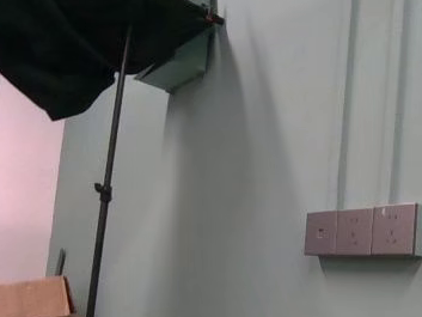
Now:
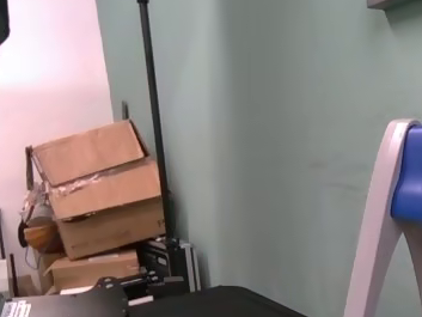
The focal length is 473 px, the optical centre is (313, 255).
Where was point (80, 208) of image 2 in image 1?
out of view
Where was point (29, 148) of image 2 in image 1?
out of view
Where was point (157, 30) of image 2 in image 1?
[112, 201]
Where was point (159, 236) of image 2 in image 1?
out of view
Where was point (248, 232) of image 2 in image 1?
out of view
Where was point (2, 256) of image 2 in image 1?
out of view
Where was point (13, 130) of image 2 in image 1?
out of view
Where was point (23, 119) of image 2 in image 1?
out of view
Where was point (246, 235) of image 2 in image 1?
out of view
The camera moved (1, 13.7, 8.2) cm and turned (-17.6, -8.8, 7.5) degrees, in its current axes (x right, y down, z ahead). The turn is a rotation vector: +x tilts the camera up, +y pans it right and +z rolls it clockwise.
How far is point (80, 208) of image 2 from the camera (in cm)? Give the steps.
Match in image 1: out of view, so can't triangulate
Depth by eye: about 164.6 cm
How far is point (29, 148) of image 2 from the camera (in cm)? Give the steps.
Match in image 1: out of view, so can't triangulate
Depth by eye: about 161.5 cm
